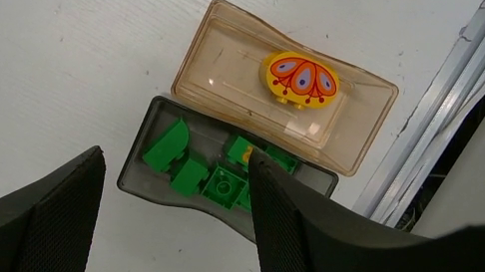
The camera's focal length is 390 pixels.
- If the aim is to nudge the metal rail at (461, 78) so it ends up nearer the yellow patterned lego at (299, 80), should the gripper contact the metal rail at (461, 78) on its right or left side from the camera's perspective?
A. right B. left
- A
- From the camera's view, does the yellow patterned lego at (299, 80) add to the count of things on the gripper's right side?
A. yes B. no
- A
